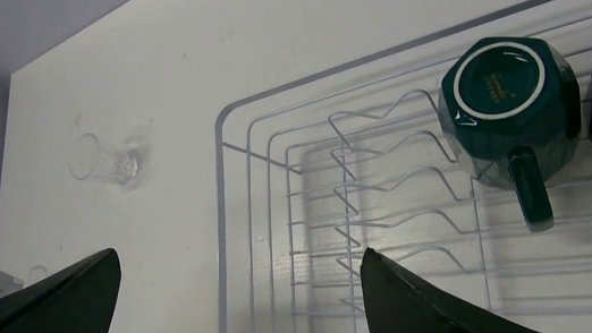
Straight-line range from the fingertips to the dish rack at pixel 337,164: 12.7 in.
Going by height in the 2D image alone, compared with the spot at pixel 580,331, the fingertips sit higher.
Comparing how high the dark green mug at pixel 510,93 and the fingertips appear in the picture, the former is higher.
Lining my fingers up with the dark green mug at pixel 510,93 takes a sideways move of 5.9 in right.
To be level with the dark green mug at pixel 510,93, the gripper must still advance 5.0 in.
